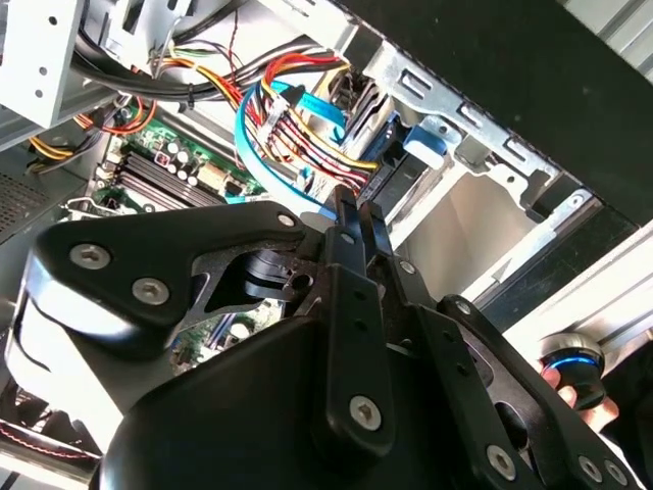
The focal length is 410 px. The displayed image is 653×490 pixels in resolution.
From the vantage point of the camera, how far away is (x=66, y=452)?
31.9 centimetres

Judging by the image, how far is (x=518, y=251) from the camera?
170mm

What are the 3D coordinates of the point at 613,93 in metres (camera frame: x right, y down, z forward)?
(0.094, -0.048, 0.129)

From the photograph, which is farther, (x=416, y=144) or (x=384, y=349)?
(x=416, y=144)

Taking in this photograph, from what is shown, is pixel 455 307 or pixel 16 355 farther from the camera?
pixel 455 307

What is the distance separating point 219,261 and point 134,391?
1.47 inches

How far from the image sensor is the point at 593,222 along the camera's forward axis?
0.504ft

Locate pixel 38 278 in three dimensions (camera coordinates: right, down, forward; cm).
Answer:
(-4.8, 0.6, 6.8)

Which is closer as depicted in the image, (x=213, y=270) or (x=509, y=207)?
(x=213, y=270)

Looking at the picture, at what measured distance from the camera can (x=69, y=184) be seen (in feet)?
1.131

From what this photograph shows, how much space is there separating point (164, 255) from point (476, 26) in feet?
0.368

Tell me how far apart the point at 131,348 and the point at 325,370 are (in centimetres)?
3.4

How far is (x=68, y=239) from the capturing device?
74mm

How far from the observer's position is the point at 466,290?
186 mm

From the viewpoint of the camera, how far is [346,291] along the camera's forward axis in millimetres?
93

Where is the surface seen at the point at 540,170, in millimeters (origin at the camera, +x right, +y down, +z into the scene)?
(84, -28, 156)

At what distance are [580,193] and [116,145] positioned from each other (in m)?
0.316

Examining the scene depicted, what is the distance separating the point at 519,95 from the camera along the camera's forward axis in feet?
0.433

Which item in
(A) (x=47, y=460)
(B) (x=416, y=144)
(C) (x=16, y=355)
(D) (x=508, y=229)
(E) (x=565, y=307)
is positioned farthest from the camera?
(E) (x=565, y=307)

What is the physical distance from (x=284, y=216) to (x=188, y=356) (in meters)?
0.388

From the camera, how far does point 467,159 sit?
0.168 meters

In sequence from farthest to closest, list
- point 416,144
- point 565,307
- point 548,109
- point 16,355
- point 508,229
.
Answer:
point 565,307, point 508,229, point 416,144, point 548,109, point 16,355

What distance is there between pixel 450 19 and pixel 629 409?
0.775m
